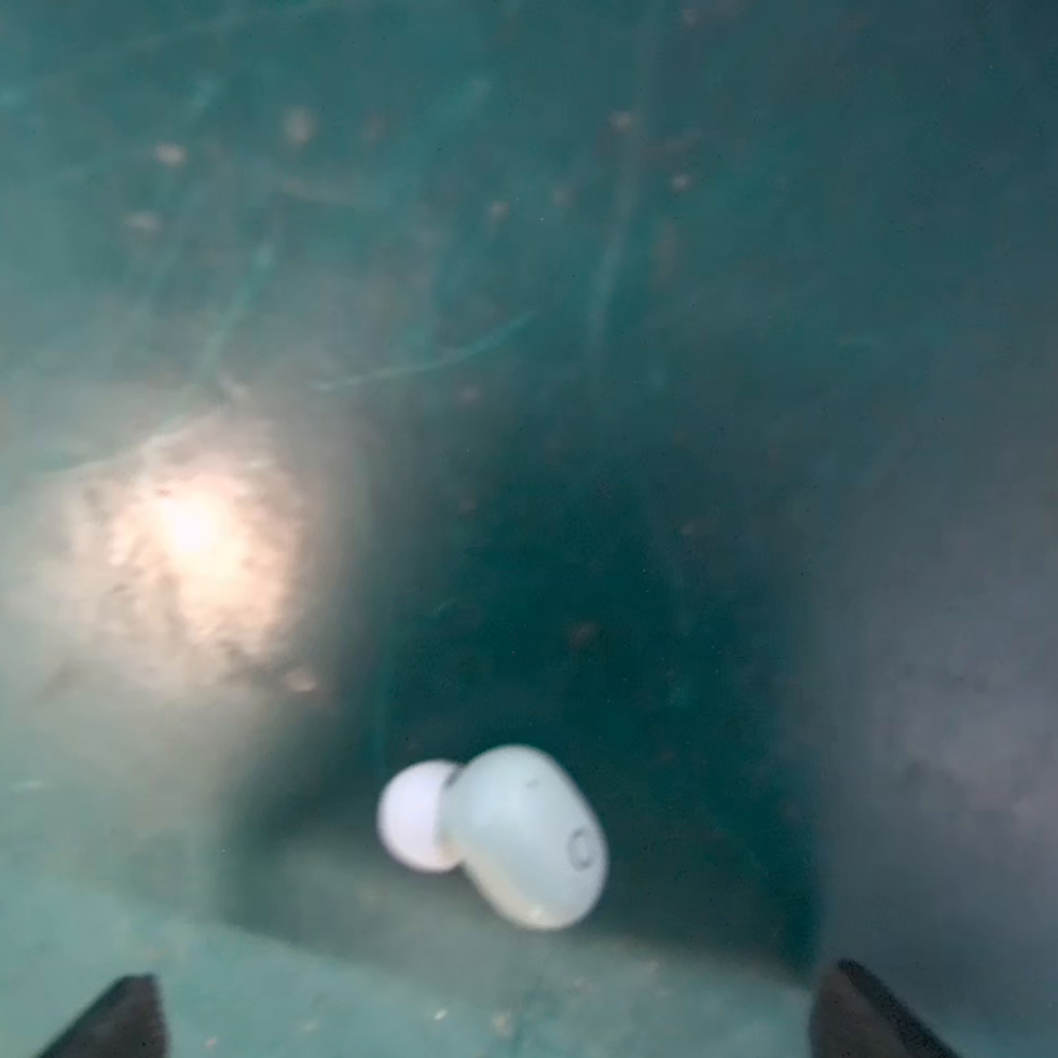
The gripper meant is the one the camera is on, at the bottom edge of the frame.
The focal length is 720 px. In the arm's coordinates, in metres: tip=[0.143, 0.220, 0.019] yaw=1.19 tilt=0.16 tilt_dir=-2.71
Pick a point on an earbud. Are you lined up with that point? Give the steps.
Earbud: at (497, 815)
Spot straight below the gripper: (503, 951)
Gap right in the image: about -0.001 m
Gap up in the image: about 0.026 m
Image right, in the arm's axes = (cos(yaw), sin(yaw)) = (cos(1.19), sin(1.19)) = (0.372, 0.928)
Image up, in the arm's axes = (-sin(yaw), cos(yaw)) = (-0.928, 0.372)
Move = gap right * image right + gap up * image up = -0.001 * (0.372, 0.928) + 0.026 * (-0.928, 0.372) = (-0.025, 0.009) m
New position = tip + move = (0.143, 0.220) + (-0.025, 0.009) = (0.118, 0.229) m
Distance to move = sqrt((-0.025)^2 + 0.009^2) = 0.027 m
Lined up (within 0.02 m)? 0.027 >= 0.02, so no
